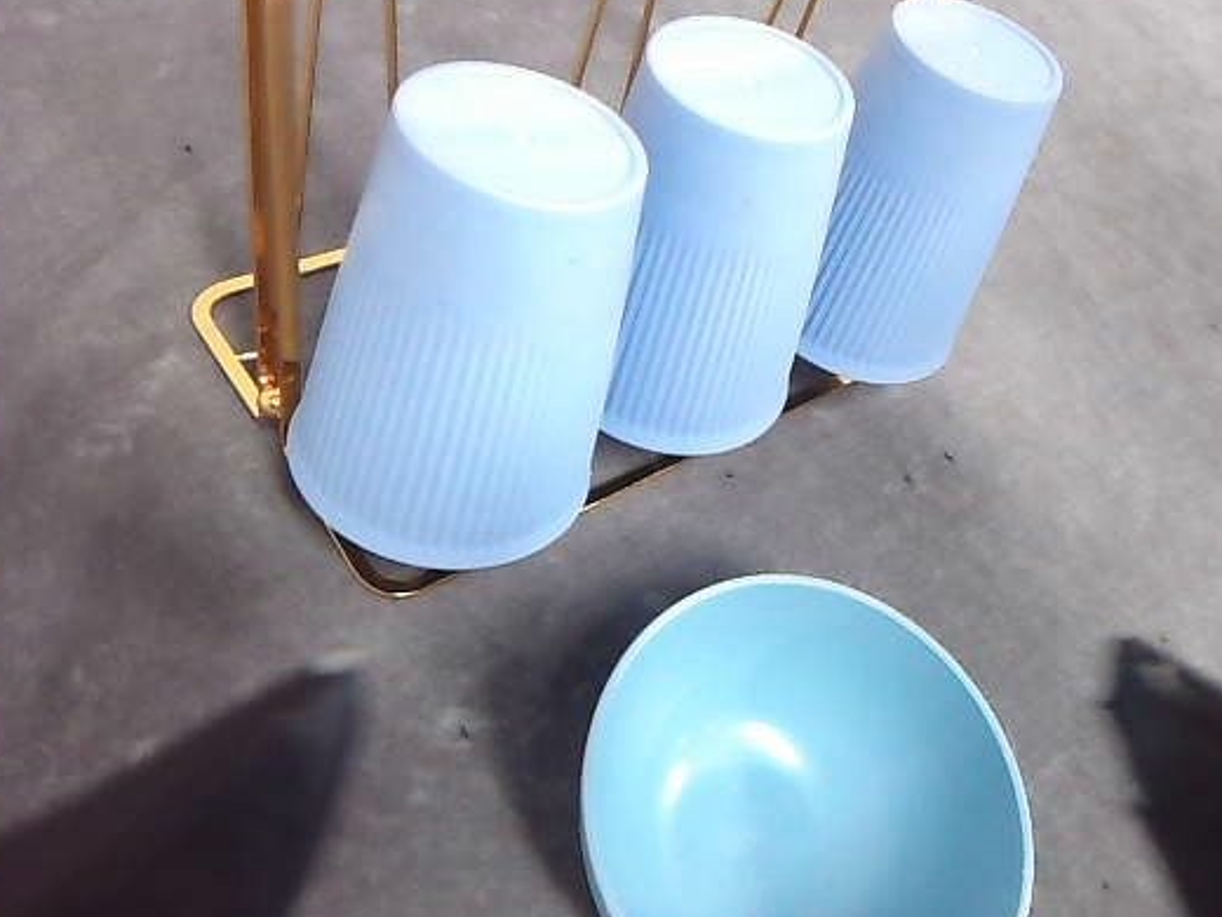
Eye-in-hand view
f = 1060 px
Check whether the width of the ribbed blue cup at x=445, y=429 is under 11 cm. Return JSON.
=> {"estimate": true}
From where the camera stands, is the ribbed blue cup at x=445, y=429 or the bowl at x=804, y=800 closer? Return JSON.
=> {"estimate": "ribbed blue cup"}
